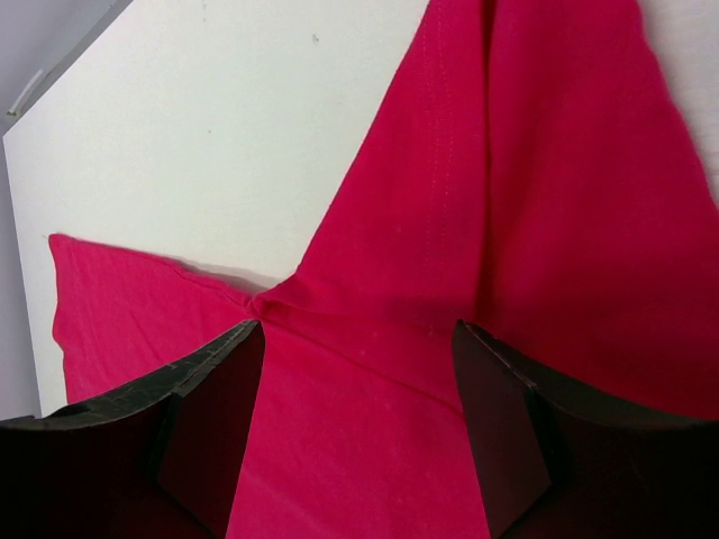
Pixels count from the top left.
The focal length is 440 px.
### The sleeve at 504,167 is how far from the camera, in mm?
About 143 millimeters.

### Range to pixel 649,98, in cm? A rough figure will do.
About 12 centimeters.

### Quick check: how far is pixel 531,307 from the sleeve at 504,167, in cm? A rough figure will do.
About 5 centimeters.

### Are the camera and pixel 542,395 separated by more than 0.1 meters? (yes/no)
No.

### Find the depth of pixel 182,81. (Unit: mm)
About 284 millimeters.

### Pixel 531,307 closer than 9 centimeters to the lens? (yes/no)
No.

